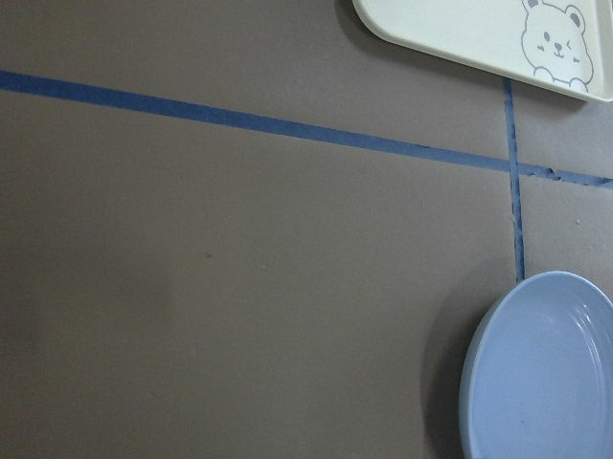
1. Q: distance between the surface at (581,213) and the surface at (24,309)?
42.3 centimeters
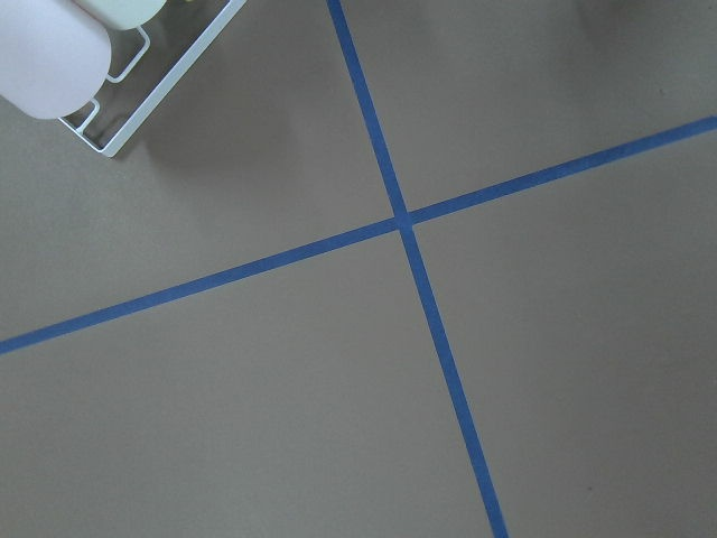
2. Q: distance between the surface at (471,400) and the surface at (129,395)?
25.3 centimeters
